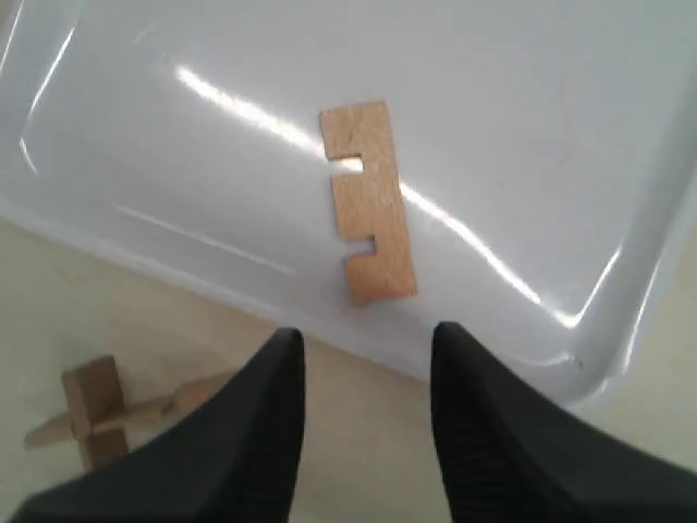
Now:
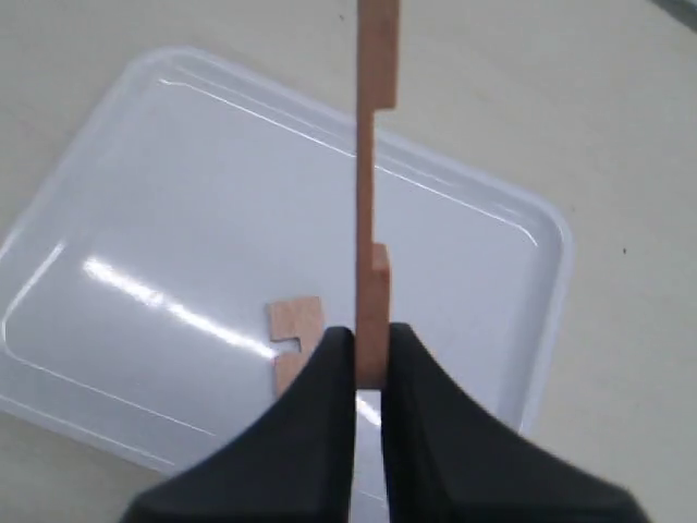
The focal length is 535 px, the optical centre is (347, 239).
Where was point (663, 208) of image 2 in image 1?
out of view
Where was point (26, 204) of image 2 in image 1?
out of view
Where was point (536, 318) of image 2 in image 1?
out of view
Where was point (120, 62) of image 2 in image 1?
out of view
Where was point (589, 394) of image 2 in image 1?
out of view
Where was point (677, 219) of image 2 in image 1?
out of view
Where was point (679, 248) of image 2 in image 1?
out of view
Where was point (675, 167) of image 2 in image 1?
out of view
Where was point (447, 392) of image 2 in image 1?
on the gripper
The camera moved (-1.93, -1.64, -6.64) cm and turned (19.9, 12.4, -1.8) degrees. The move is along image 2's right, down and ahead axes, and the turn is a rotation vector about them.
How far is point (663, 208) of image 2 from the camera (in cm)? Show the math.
In image 1: out of view, so can't triangulate
Depth ≈ 33.9 cm
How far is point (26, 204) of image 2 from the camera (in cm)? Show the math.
In image 1: out of view, so can't triangulate
Depth ≈ 26.7 cm
